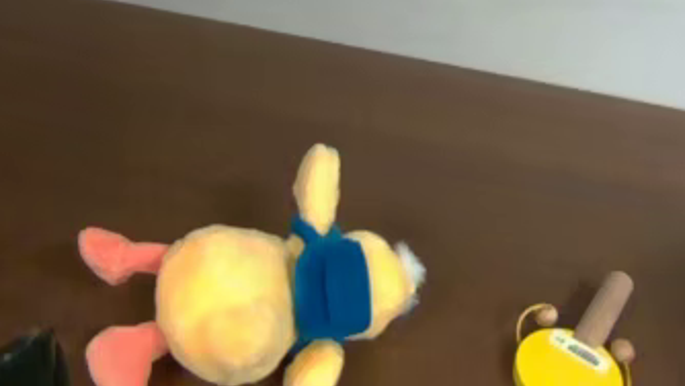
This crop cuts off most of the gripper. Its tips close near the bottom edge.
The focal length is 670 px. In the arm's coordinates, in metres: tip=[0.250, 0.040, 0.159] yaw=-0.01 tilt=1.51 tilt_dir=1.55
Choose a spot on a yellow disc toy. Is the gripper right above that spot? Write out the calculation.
Yellow disc toy: pixel (571, 378)
Going straight down, the gripper lands: below the image
Gap right in the image ~ 0.112 m
Gap up in the image ~ 0.148 m
Image right, in the arm's axes = (cos(yaw), sin(yaw)) = (cos(-0.01), sin(-0.01)) = (1.000, -0.010)
Image up, in the arm's axes = (-sin(yaw), cos(yaw)) = (0.010, 1.000)
Move = gap right * image right + gap up * image up = 0.112 * (1.000, -0.010) + 0.148 * (0.010, 1.000) = (0.113, 0.147) m
New position = tip + move = (0.250, 0.040) + (0.113, 0.147) = (0.363, 0.187) m
Length of the move = sqrt(0.113**2 + 0.147**2) = 0.185 m
Lined up (within 0.02 m)? 0.185 >= 0.02, so no
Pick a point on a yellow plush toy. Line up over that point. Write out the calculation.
Yellow plush toy: pixel (265, 296)
Going straight down, the gripper lands: below the image
Gap right in the image ~ -0.031 m
Gap up in the image ~ 0.138 m
Image right, in the arm's axes = (cos(yaw), sin(yaw)) = (cos(-0.01), sin(-0.01)) = (1.000, -0.010)
Image up, in the arm's axes = (-sin(yaw), cos(yaw)) = (0.010, 1.000)
Move = gap right * image right + gap up * image up = -0.031 * (1.000, -0.010) + 0.138 * (0.010, 1.000) = (-0.030, 0.138) m
New position = tip + move = (0.250, 0.040) + (-0.030, 0.138) = (0.220, 0.178) m
Length of the move = sqrt((-0.030)**2 + 0.138**2) = 0.141 m
Lined up before moving (within 0.02 m)? 0.141 >= 0.02, so no
